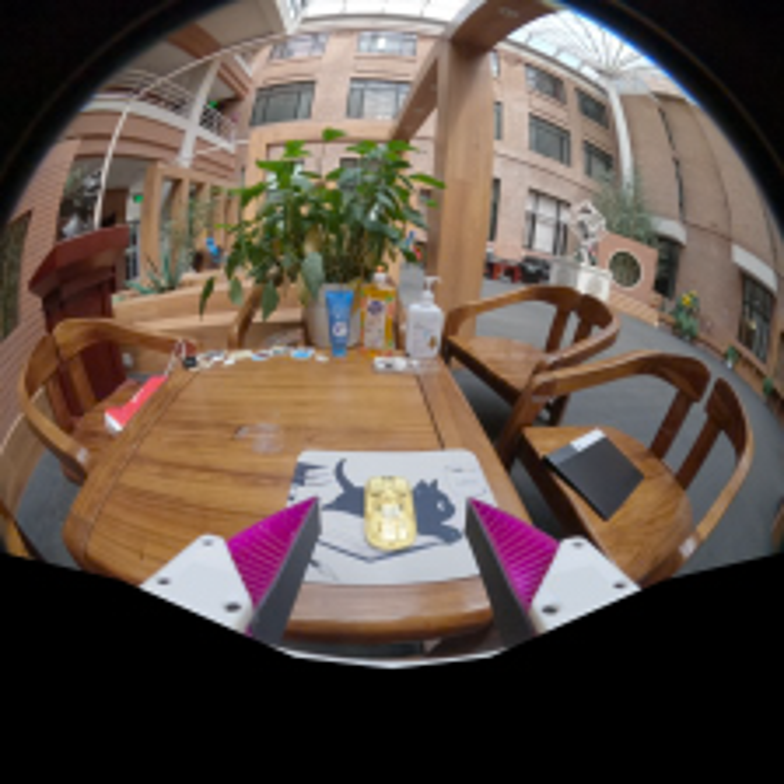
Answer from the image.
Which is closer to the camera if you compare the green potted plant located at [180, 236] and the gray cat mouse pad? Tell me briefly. It's the gray cat mouse pad.
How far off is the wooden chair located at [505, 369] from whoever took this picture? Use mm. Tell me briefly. The depth is 1143 mm.
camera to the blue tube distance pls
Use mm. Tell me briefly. Its depth is about 691 mm.
